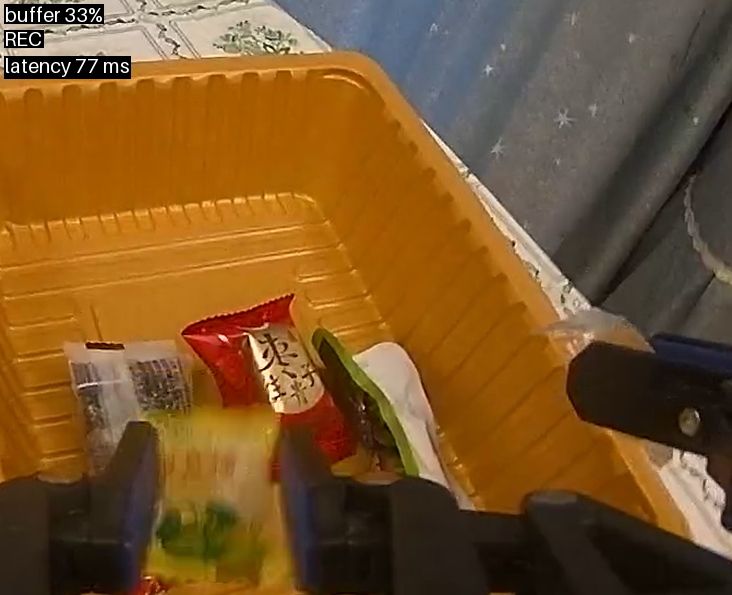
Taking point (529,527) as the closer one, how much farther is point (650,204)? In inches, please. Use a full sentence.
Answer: Behind point (529,527), at a greater camera distance, sits point (650,204), by 48.9 in.
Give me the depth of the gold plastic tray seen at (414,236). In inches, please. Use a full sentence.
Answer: Relative to the camera, the gold plastic tray seen at (414,236) sits at a depth of 14.0 in.
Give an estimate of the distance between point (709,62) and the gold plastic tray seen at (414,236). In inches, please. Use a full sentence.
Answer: The distance of point (709,62) from the gold plastic tray seen at (414,236) is about 39.9 in.
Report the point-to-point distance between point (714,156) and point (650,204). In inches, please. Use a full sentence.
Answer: Point (650,204) lies at a distance from point (714,156) of about 5.7 in.
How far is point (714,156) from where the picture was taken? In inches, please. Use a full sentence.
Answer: From the viewpoint of this photo, point (714,156) is 48.9 in away.
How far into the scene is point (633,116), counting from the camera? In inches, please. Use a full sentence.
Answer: In this image, the depth of point (633,116) is roughly 46.9 in.
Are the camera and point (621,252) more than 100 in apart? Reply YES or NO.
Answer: NO
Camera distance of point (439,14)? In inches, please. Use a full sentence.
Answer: Seen from the camera, point (439,14) lies at a depth of 42.9 in.
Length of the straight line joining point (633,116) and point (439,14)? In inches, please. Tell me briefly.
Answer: Point (633,116) and point (439,14) sit about 13.6 in from each other.
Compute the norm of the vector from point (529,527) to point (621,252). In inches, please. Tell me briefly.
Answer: The distance of point (529,527) from point (621,252) is about 54.8 in.
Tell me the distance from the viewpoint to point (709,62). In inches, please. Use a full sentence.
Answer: In this image, the depth of point (709,62) is roughly 45.6 in.
